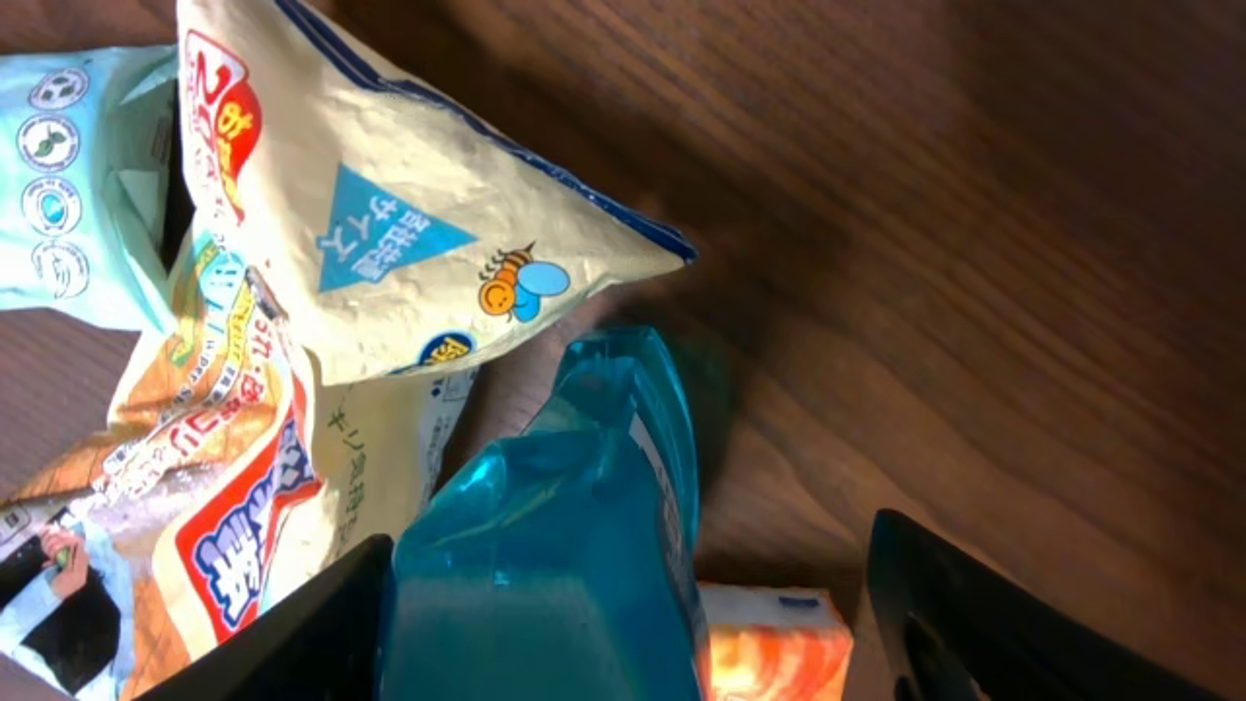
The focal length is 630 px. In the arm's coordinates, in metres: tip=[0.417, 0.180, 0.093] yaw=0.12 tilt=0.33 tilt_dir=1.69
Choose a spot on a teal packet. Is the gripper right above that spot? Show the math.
Teal packet: pixel (88, 125)
Going straight down, the gripper lands at: (616, 579)
Error right in the image ~ -0.130 m
Error up in the image ~ 0.081 m
Image right, in the arm's axes = (cos(yaw), sin(yaw)) = (cos(0.12), sin(0.12)) = (0.993, 0.120)
Image up, in the arm's axes = (-sin(yaw), cos(yaw)) = (-0.120, 0.993)
Move = error right * image right + error up * image up = -0.130 * (0.993, 0.120) + 0.081 * (-0.120, 0.993) = (-0.139, 0.065) m
Target = tip + move = (0.417, 0.180) + (-0.139, 0.065) = (0.278, 0.245) m
Distance to move = sqrt((-0.139)**2 + 0.065**2) = 0.153 m
Lined up (within 0.02 m)? 0.153 >= 0.02, so no
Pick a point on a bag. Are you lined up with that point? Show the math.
Bag: pixel (431, 242)
Going straight down, the gripper lands at: (616, 579)
Error right in the image ~ -0.038 m
Error up in the image ~ 0.052 m
Image right, in the arm's axes = (cos(yaw), sin(yaw)) = (cos(0.12), sin(0.12)) = (0.993, 0.120)
Image up, in the arm's axes = (-sin(yaw), cos(yaw)) = (-0.120, 0.993)
Move = error right * image right + error up * image up = -0.038 * (0.993, 0.120) + 0.052 * (-0.120, 0.993) = (-0.044, 0.047) m
Target = tip + move = (0.417, 0.180) + (-0.044, 0.047) = (0.373, 0.227) m
Distance to move = sqrt((-0.044)**2 + 0.047**2) = 0.064 m
Lined up (within 0.02 m)? 0.064 >= 0.02, so no
